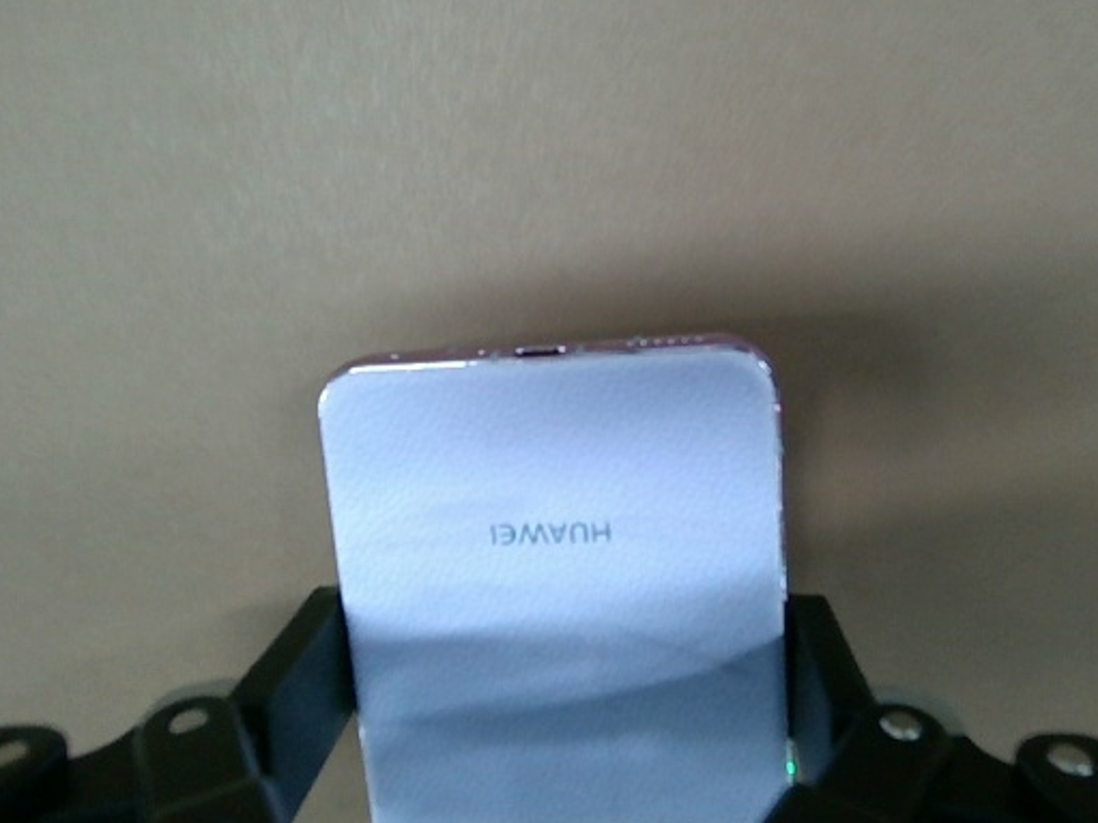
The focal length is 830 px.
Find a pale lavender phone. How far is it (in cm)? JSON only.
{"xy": [557, 512], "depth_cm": 13.4}
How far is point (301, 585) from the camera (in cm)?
15.8
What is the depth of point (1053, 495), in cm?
15.6
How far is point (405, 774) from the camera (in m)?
0.139
